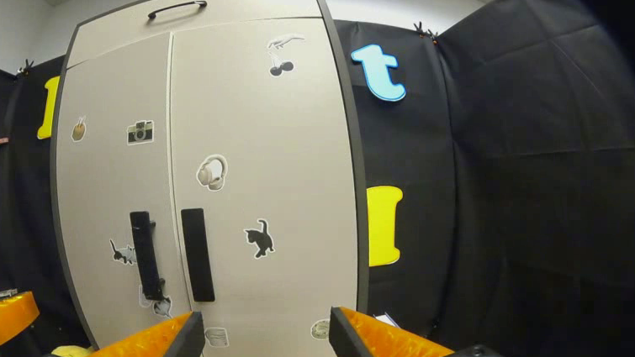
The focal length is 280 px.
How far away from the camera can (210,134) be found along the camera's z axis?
356 mm

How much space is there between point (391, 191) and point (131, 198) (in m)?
0.85

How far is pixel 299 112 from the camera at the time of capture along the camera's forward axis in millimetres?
381

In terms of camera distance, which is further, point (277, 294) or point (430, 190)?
point (430, 190)

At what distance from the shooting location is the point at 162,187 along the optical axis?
341 mm

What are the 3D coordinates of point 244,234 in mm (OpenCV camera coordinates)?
(-100, 89, 355)

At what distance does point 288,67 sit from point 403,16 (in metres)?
1.14

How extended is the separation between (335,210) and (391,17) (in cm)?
123.3

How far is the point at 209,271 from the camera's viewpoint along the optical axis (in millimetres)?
339

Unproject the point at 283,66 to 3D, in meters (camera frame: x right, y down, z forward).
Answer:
(-0.045, -0.196, 0.382)

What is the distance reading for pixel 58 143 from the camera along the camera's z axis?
1.018 feet

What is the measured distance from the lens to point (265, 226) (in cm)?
36.2

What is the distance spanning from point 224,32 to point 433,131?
35.79 inches

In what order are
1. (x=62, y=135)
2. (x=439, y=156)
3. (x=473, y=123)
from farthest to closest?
1. (x=439, y=156)
2. (x=473, y=123)
3. (x=62, y=135)

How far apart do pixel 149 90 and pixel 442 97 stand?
111.2cm

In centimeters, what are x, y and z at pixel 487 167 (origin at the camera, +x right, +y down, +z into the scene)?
(64.1, -5.5, 86.0)

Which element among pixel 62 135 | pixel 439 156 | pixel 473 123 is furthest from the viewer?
pixel 439 156

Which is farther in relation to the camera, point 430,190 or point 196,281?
point 430,190

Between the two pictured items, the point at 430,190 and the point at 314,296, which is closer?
the point at 314,296

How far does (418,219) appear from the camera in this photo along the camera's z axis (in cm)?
100.1

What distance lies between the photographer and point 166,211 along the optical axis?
340mm

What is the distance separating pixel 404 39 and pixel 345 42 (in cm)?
32.0

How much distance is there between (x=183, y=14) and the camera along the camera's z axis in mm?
367
